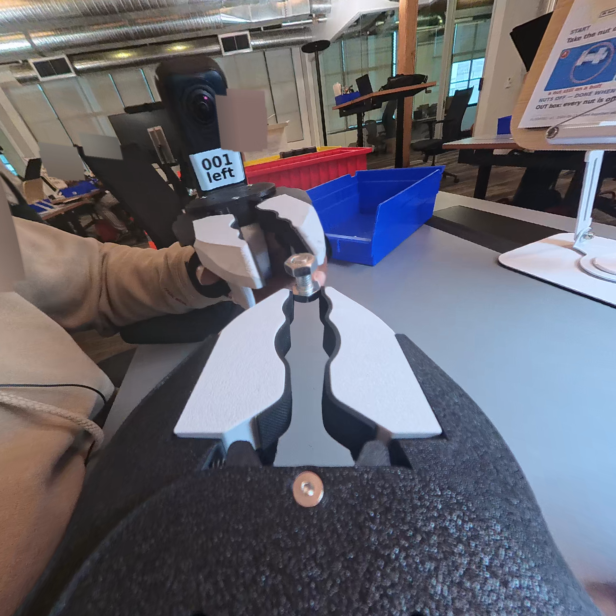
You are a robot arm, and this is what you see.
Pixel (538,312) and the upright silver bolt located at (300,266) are 31 centimetres apart.
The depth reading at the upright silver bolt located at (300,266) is 12 centimetres.
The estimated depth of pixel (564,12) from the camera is 29 centimetres.
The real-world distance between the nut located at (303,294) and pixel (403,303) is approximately 25 centimetres.
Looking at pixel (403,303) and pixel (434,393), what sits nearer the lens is pixel (434,393).
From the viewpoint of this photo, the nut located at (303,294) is 13 centimetres away.
